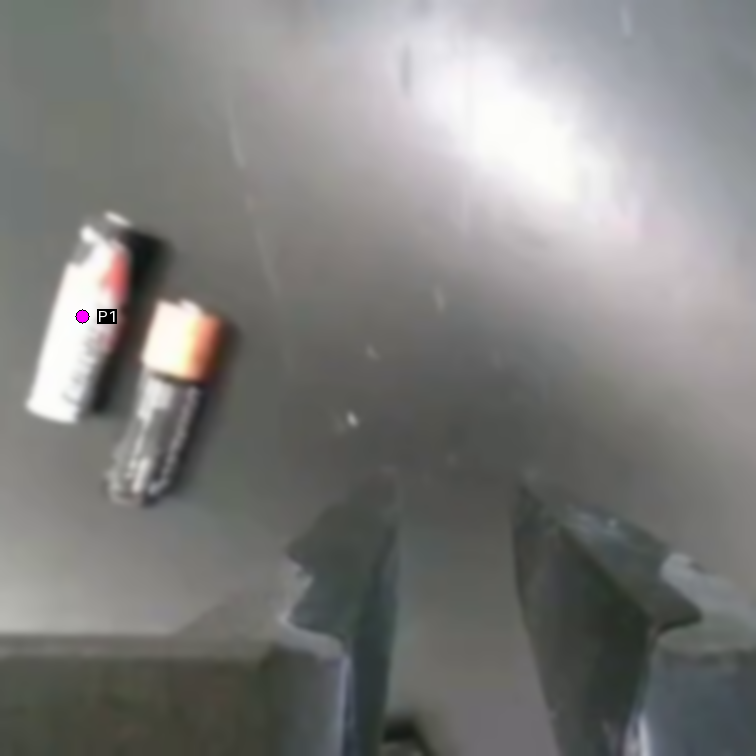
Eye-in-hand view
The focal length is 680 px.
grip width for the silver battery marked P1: 1.6 cm.
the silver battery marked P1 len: 4.8 cm.
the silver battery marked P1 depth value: 16.1 cm.
